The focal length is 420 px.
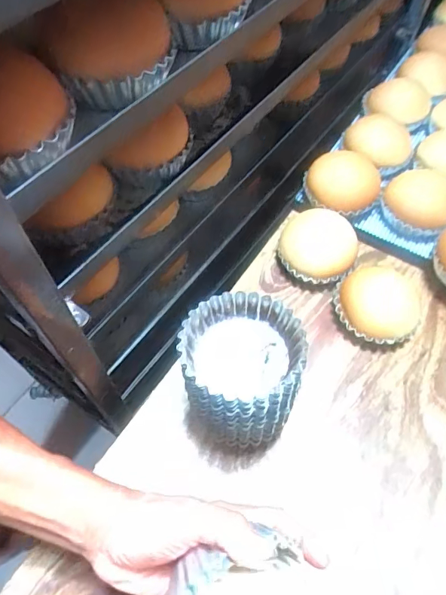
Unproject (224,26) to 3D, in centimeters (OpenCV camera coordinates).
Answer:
(0.1, -22.8, 35.8)

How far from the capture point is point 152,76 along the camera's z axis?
0.310 metres

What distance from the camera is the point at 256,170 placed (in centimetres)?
56.8

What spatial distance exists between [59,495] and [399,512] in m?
0.315

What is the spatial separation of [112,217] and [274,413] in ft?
0.767

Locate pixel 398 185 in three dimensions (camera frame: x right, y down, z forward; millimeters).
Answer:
(228, -145, 550)

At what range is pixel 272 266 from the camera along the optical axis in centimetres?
55.7

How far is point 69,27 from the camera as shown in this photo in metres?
0.265

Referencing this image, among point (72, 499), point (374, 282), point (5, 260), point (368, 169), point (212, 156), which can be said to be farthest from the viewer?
point (368, 169)

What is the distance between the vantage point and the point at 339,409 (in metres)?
0.461

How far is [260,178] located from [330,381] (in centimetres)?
29.6

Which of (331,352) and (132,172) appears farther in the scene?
(331,352)

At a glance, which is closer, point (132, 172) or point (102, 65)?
point (102, 65)

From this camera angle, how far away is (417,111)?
666 millimetres

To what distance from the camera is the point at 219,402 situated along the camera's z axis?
32.0cm

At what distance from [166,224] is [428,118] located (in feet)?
1.468

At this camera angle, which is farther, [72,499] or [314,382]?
[314,382]

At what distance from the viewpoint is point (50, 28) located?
0.268 m

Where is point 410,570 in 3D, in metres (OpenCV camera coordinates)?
(0.171, 0.249, 0.387)

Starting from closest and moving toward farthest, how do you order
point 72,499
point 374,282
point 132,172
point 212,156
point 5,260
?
point 5,260 → point 72,499 → point 132,172 → point 212,156 → point 374,282

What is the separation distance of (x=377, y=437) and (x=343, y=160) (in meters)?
0.348

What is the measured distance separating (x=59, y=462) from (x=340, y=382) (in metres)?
0.305

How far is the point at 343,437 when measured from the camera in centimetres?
44.9
